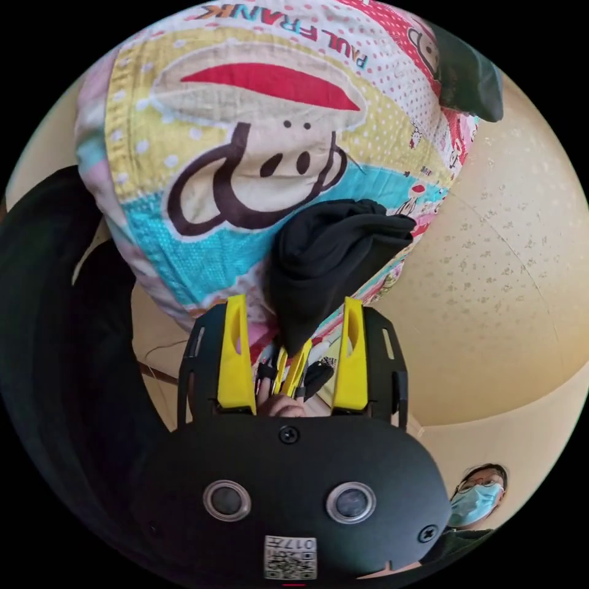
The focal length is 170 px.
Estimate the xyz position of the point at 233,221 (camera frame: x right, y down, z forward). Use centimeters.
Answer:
(-5.3, -6.6, 13.0)

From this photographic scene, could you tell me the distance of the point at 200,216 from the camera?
0.344ft

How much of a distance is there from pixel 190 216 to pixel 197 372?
0.101 m

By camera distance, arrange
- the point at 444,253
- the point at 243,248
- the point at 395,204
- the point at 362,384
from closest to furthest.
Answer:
the point at 362,384
the point at 243,248
the point at 395,204
the point at 444,253

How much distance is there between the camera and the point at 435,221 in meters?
0.978

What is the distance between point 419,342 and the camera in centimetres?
156.2

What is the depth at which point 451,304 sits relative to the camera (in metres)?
1.147

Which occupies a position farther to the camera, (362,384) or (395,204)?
(395,204)

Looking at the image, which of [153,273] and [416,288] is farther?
[416,288]

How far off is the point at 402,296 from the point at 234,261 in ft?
5.750

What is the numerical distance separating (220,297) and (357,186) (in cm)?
25.1

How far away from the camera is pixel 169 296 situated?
14.7 cm

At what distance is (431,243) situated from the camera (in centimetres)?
109.4

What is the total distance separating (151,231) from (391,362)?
16.2cm

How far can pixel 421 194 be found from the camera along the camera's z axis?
1.489ft

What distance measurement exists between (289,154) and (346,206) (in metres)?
0.116

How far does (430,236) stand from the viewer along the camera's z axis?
42.19 inches

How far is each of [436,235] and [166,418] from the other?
2368 millimetres

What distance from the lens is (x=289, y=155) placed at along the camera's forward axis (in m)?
0.113

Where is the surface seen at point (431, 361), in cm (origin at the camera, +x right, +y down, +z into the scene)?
(148.7, 67.8, 151.2)

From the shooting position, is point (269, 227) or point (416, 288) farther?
point (416, 288)

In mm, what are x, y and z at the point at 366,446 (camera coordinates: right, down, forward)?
(22, 47, 41)

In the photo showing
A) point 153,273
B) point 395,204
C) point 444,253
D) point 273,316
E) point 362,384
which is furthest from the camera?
point 444,253
